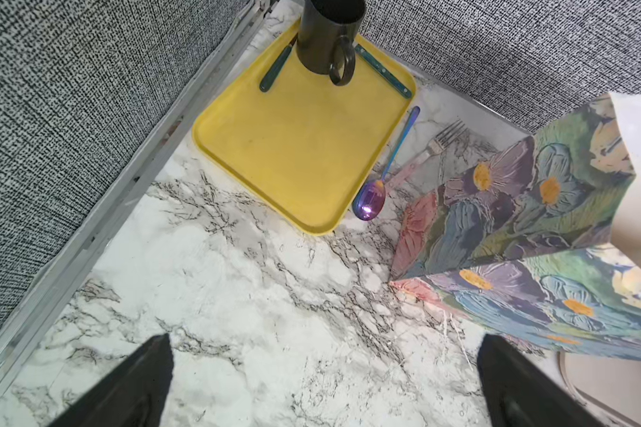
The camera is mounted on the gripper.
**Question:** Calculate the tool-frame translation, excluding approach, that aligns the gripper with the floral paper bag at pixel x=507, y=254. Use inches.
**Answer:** You'd move 5.3 in right and 2.6 in down.

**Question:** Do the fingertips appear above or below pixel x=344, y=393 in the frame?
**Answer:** The fingertips appear above pixel x=344, y=393 in the frame.

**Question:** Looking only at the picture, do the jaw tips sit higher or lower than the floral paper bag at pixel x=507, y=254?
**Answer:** The jaw tips are lower in the picture.

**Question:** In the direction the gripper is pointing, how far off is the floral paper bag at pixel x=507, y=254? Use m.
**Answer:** It's 0.116 m.

